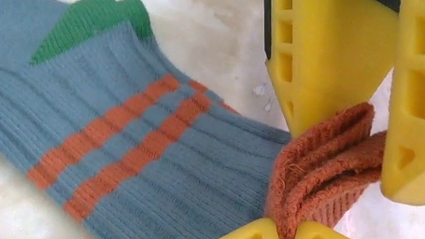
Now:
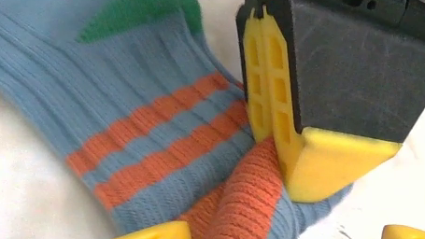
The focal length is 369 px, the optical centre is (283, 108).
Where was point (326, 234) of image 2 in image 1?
hidden
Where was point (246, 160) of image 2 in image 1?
moved
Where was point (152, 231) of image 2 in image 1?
on the gripper
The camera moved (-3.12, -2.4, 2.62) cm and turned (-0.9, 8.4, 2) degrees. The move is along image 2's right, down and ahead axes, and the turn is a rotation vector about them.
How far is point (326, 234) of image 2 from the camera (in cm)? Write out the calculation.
In image 1: hidden, so can't triangulate
Estimated depth: about 15.2 cm
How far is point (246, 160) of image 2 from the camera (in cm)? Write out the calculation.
In image 1: it moved, so can't triangulate
Estimated depth: about 12.6 cm
